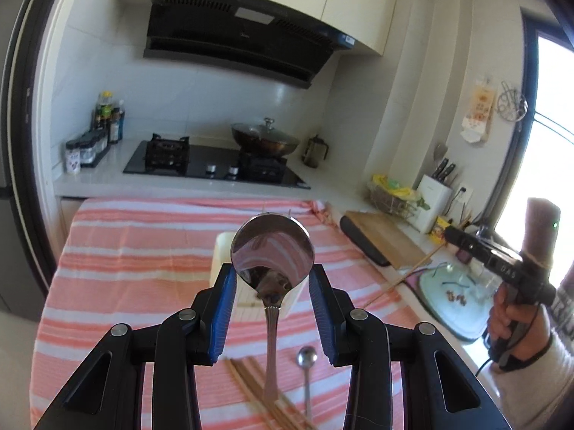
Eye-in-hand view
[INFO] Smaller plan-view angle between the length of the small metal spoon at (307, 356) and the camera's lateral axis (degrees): 90
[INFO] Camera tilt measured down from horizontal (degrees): 28
